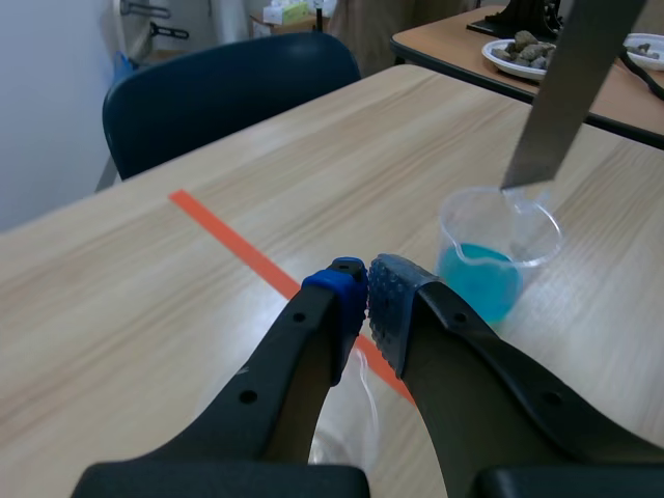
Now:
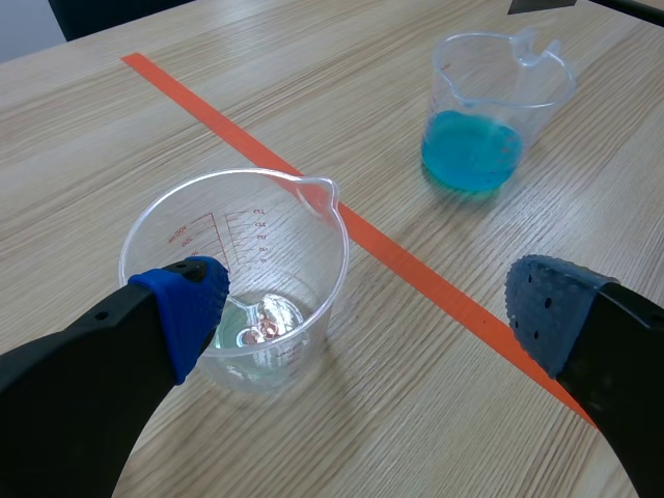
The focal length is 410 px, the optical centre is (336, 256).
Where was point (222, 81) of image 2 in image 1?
[255, 215]
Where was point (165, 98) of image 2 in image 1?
[206, 234]
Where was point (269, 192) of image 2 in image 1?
hidden
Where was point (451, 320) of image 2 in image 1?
hidden
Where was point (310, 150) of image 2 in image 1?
hidden
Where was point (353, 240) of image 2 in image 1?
[372, 370]
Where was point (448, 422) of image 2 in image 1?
out of view
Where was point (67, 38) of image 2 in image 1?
[122, 176]
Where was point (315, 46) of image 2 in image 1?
[335, 176]
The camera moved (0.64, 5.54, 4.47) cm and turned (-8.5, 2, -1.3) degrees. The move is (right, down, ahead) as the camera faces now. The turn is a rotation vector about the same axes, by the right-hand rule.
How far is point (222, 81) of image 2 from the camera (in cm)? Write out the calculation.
In image 1: (255, 215)
Lens distortion: small
Without the rotation = (255, 215) rotated by (8.5, -2, 1.3) degrees = (239, 150)
Parallax in y = 150 - 81 = 69 px
Pixels from centre = 150 - 256 = -106 px
Depth = (focal length * move down - pixels from centre * move ahead) / parallax = (410 * 5.54 - (-106) * 4.47) / 69 = (2271.4 - (-473.82)) / 69 = 2745.22 / 69 = 39.8 cm
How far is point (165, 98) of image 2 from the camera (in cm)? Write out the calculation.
In image 1: (206, 234)
Lens distortion: small
Without the rotation = (206, 234) rotated by (8.5, -2, 1.3) degrees = (189, 168)
Parallax in y = 168 - 98 = 70 px
Pixels from centre = 168 - 256 = -88 px
Depth = (focal length * move down - pixels from centre * move ahead) / parallax = (410 * 5.54 - (-88) * 4.47) / 70 = (2271.4 - (-393.36)) / 70 = 2664.76 / 70 = 38.1 cm
